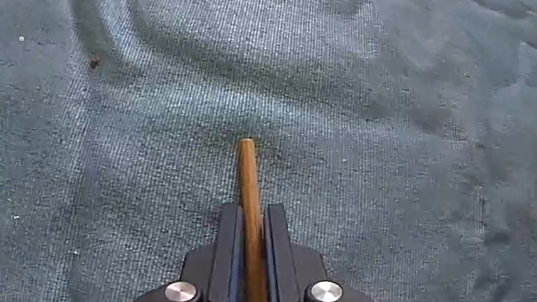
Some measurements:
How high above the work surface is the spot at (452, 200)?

0 millimeters

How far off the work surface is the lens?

129 millimeters

